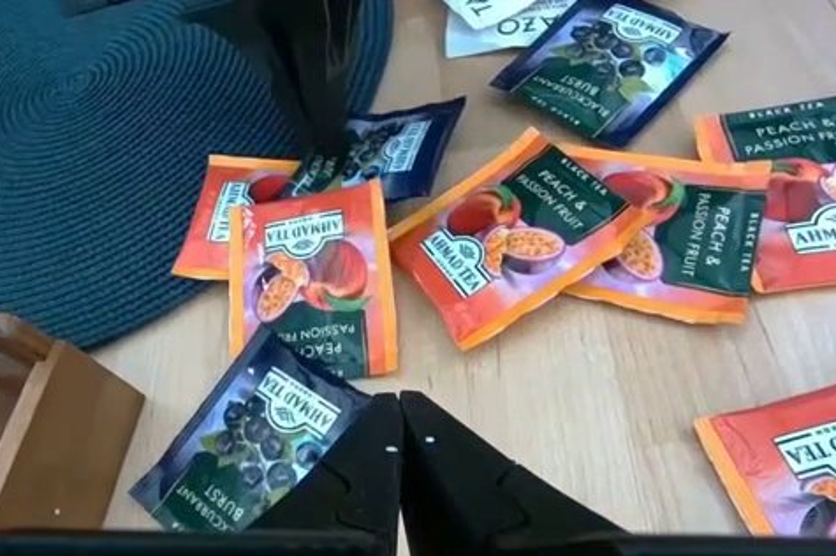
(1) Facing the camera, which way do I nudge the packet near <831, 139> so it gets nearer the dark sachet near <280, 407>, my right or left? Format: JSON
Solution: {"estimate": "right"}
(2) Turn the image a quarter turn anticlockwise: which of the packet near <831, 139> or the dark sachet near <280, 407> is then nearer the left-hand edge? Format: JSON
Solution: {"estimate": "the packet"}
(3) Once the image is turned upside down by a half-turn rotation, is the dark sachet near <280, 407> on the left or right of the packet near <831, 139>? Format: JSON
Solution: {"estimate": "right"}
